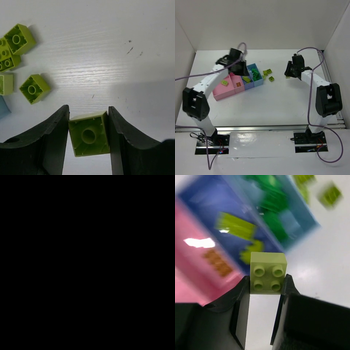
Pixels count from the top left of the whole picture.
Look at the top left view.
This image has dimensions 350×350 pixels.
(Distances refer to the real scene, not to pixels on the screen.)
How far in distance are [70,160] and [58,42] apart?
0.603ft

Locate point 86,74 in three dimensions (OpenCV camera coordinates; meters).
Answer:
(-0.001, -0.019, 0.241)

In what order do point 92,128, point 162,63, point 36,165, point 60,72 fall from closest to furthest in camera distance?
1. point 36,165
2. point 92,128
3. point 162,63
4. point 60,72

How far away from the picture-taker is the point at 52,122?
103 mm

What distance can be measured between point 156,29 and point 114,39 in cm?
5.3

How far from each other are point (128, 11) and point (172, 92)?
116 millimetres

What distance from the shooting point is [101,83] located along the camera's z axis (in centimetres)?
23.6

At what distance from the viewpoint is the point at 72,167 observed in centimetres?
27.1

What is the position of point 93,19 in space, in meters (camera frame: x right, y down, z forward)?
(0.008, -0.091, 0.226)

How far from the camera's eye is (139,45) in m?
0.21

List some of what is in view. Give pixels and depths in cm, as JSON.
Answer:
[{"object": "yellow-green lego", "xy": [88, 134], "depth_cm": 14.2}]

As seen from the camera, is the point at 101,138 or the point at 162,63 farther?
the point at 162,63

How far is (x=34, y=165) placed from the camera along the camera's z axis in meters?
0.07

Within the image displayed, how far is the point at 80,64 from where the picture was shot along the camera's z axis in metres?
0.24

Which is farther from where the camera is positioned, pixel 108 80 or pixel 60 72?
pixel 60 72

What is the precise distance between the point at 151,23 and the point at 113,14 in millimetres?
50

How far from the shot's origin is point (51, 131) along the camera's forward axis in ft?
0.29

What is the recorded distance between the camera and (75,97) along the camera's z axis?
0.25 m
